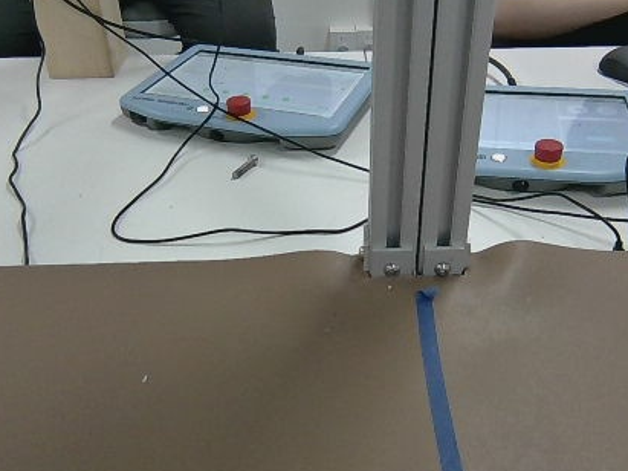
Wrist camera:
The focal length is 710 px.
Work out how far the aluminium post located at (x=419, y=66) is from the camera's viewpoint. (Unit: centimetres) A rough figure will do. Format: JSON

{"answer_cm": 38}

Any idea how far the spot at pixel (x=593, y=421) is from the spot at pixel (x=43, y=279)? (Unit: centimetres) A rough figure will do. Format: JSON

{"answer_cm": 35}

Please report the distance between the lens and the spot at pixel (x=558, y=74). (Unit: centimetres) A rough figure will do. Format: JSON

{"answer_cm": 103}

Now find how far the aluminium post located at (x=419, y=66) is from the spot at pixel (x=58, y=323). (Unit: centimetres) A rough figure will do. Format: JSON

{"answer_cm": 26}

